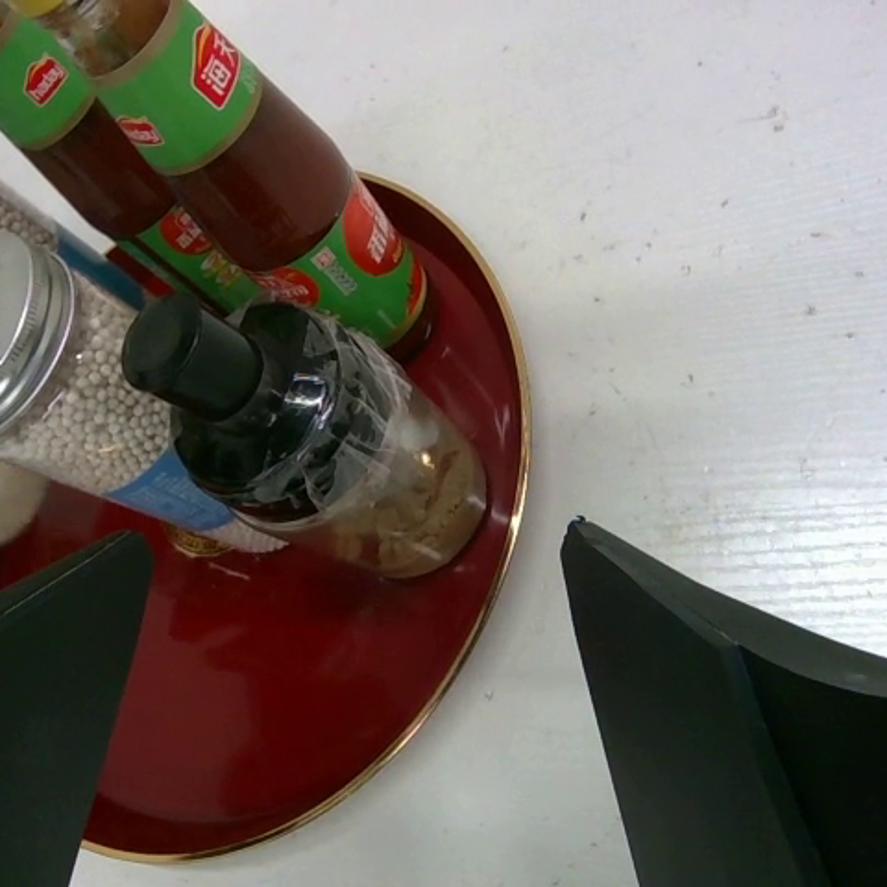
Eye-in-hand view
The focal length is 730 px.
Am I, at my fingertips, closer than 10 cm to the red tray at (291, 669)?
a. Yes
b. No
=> b
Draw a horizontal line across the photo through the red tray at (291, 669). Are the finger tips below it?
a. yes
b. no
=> b
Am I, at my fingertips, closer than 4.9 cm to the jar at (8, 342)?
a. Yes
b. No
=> b
